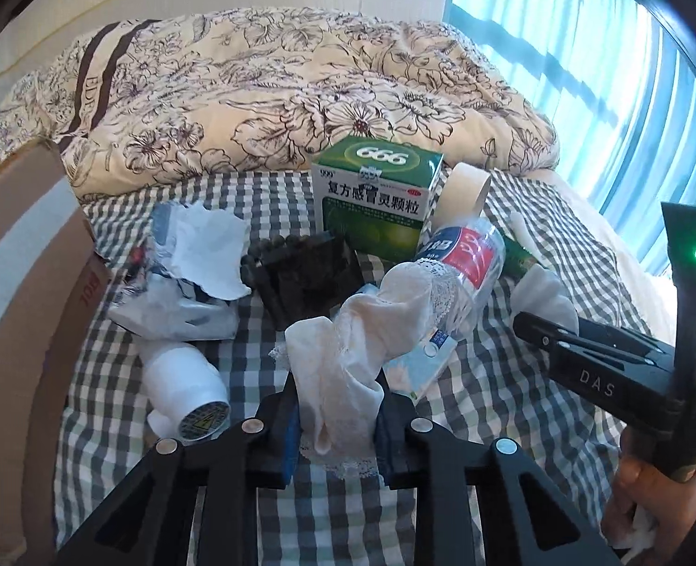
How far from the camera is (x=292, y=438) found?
77mm

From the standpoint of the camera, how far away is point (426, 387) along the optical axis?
0.494 feet

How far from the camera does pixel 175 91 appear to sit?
14.39 inches

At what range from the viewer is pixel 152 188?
0.29 meters

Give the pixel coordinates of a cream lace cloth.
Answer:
(345,353)

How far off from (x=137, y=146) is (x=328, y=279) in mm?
320

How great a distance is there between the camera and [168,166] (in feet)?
0.91

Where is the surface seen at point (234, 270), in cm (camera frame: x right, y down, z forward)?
(-7.3, -0.9, 17.4)

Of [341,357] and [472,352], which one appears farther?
[472,352]

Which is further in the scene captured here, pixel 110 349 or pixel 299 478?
pixel 110 349

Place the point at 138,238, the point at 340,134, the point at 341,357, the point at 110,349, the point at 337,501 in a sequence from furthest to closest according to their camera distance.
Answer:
the point at 340,134 > the point at 138,238 > the point at 110,349 > the point at 337,501 > the point at 341,357

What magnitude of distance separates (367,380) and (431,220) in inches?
6.60

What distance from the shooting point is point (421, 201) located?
0.19 meters

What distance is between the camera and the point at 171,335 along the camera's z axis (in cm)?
12.9

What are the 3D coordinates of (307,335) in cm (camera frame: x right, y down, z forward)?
(-1.4, 1.8, 9.8)

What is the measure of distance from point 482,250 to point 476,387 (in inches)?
3.50

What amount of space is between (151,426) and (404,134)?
0.39 meters

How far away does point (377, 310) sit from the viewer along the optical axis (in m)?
0.10
